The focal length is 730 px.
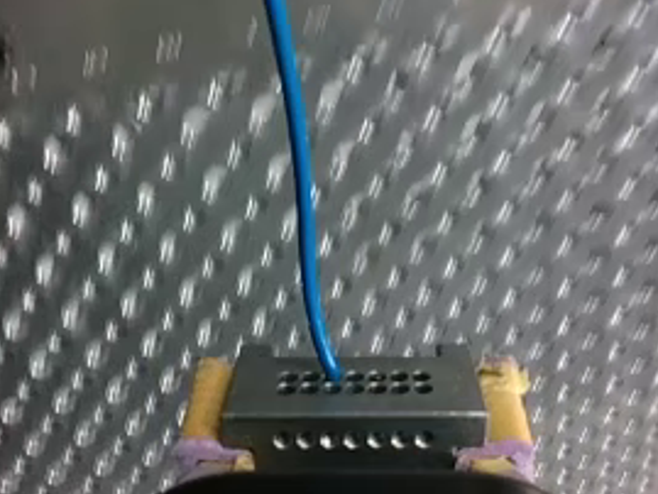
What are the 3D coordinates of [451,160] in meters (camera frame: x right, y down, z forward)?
(0.037, -0.027, 0.225)

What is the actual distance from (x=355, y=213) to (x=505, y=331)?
8.0cm

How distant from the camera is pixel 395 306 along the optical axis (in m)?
0.26

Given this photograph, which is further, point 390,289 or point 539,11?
point 390,289

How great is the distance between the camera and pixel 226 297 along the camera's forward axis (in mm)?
248

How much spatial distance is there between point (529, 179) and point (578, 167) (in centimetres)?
1.6

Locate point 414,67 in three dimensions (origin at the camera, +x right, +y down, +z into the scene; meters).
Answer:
(0.024, -0.050, 0.207)

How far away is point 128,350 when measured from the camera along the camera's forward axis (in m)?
0.26

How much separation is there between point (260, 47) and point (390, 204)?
0.06 m

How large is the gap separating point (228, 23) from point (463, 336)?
5.55 inches

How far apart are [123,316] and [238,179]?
0.07m

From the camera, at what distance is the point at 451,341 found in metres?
0.27

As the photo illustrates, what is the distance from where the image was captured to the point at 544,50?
0.679 ft

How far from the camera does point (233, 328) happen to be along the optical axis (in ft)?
0.84

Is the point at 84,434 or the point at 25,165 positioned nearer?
the point at 25,165

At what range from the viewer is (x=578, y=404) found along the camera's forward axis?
0.984 ft

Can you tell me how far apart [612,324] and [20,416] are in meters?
0.22

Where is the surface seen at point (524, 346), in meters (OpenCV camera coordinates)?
(0.074, 0.038, 0.276)

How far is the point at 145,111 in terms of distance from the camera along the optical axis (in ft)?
0.68

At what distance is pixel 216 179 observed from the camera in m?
0.22

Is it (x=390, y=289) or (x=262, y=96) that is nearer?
(x=262, y=96)
